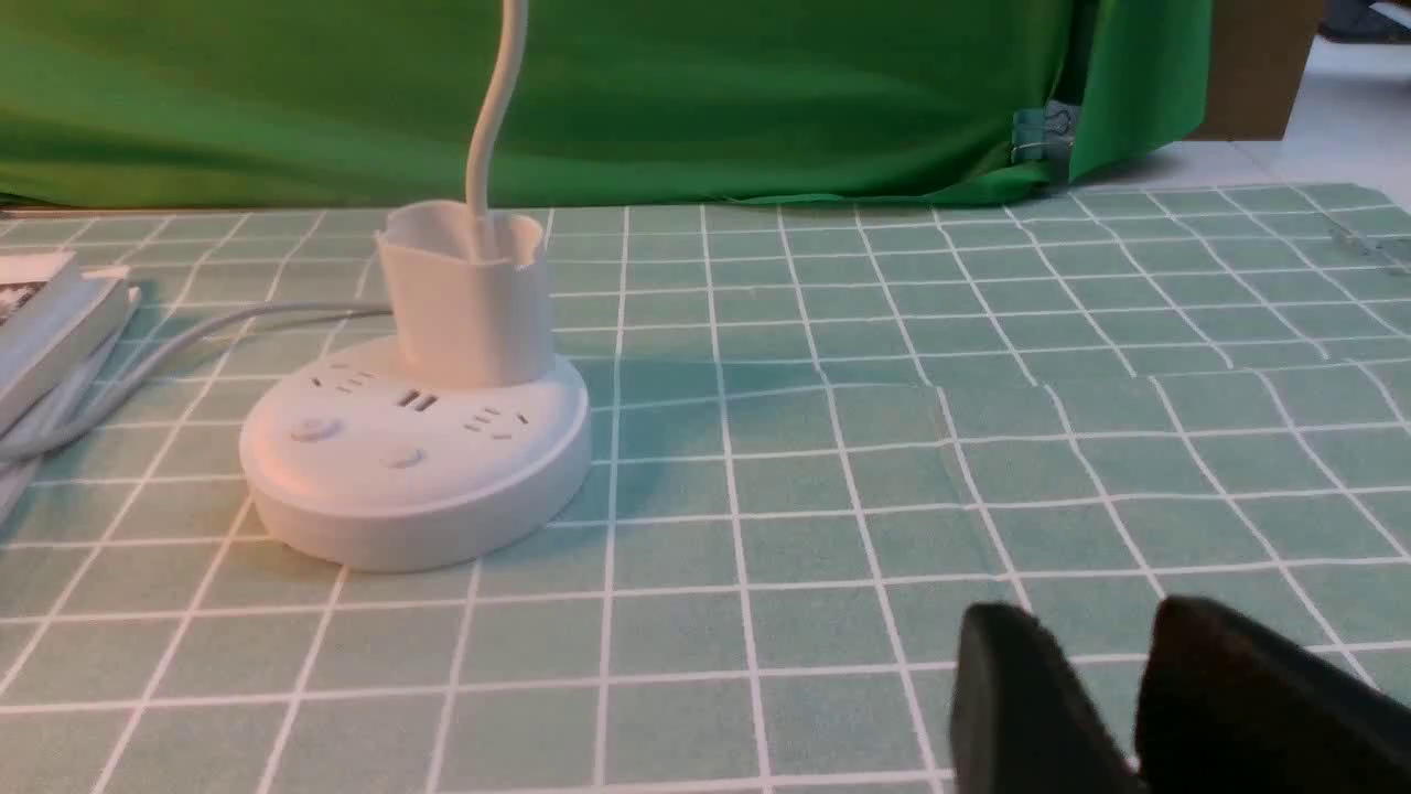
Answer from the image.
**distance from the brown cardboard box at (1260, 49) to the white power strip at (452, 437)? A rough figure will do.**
roughly 63 cm

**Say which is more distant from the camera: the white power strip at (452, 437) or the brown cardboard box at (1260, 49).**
the brown cardboard box

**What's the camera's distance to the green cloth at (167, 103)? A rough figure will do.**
roughly 60 cm

